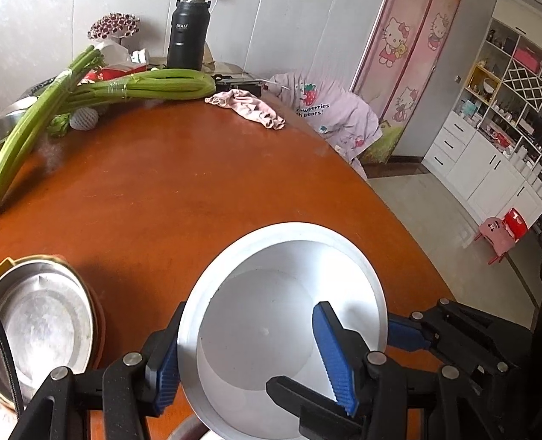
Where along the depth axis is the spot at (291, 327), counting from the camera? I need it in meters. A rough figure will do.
0.14 m
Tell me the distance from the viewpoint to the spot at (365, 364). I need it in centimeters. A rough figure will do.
7 cm
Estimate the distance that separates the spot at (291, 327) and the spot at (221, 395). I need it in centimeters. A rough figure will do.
6 cm
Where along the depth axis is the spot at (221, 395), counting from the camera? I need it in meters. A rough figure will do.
0.10 m
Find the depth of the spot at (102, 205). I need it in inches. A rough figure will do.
12 in
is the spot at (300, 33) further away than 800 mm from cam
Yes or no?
yes
